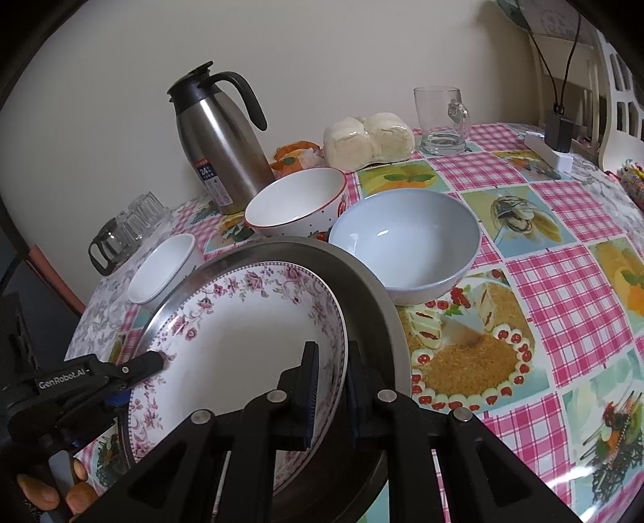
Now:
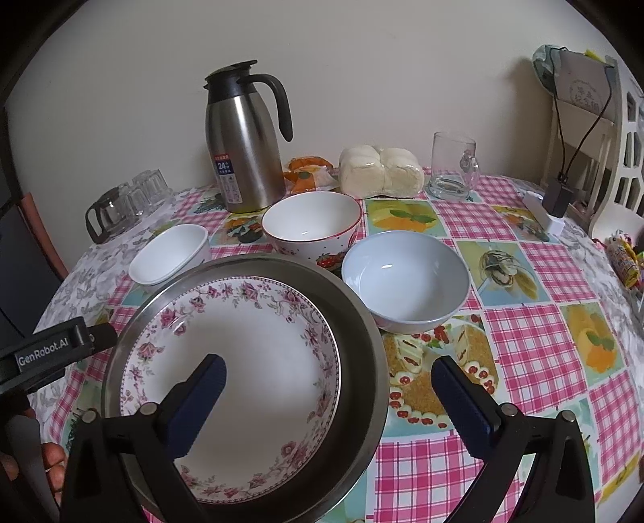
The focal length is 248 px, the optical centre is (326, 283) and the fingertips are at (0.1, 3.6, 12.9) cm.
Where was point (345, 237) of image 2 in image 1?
[331, 210]
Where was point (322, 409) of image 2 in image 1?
[330, 396]
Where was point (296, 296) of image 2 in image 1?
[297, 271]
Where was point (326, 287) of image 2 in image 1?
[324, 258]
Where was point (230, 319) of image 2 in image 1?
[239, 314]
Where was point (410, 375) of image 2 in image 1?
[429, 352]
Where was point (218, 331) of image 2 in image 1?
[229, 328]
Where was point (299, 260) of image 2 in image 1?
[292, 239]
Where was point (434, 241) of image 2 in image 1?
[433, 195]
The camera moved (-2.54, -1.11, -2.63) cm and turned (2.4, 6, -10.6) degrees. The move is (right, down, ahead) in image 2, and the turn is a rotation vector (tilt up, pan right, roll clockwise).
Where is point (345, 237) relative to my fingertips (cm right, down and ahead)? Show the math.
In image 1: (331, 210)
Lens distortion: small
Corrected for the turn = (331, 210) rotated by (-2.4, -6, 10.6) degrees = (317, 221)
Shift in x = 317 - 345 = -28 px
Pixels from centre = 317 - 326 = -9 px
Depth = (focal length * move right - pixels from centre * move ahead) / shift = (248 * (-2.54) - (-9) * (-2.63)) / (-28) = (-629.92 - 23.67) / (-28) = -653.59 / (-28) = 23.3 cm
Right of the camera = (x - centre x) * depth / focal length = (345 - 326) * 23.3 / 248 = 1.8 cm
Down from the camera = (y - centre y) * depth / focal length = (237 - 283) * 23.3 / 248 = -4.3 cm
From the fingertips = (right, down, depth) - fingertips = (1.8, -4.3, 23.3) - (0.1, 3.6, 12.9) = (1.7, -7.9, 10.4) cm
Would closing now pinch that exact spot? no
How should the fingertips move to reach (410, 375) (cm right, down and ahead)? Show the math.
In image 1: (429, 352)
Lens distortion: small
Corrected for the turn = (429, 352) rotated by (-2.4, -6, 10.6) degrees = (386, 376)
Shift in x = 386 - 410 = -24 px
Pixels from centre = 386 - 326 = 60 px
Depth = (focal length * move right - pixels from centre * move ahead) / shift = (248 * (-2.54) - 60 * (-2.63)) / (-24) = (-629.92 - (-157.8)) / (-24) = -472.12 / (-24) = 19.7 cm
Right of the camera ~ 7.4 cm
Down from the camera ~ 8.1 cm
From the fingertips = (right, down, depth) - fingertips = (7.4, 8.1, 19.7) - (0.1, 3.6, 12.9) = (7.3, 4.5, 6.8) cm
Would closing now pinch that exact spot? no
